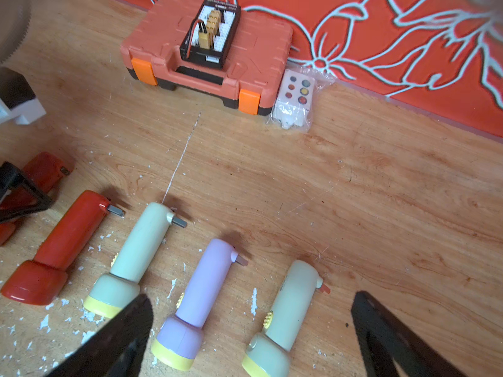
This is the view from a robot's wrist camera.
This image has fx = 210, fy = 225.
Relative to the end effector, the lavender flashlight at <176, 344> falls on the left.
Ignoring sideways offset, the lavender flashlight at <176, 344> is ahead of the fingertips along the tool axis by 55 mm.
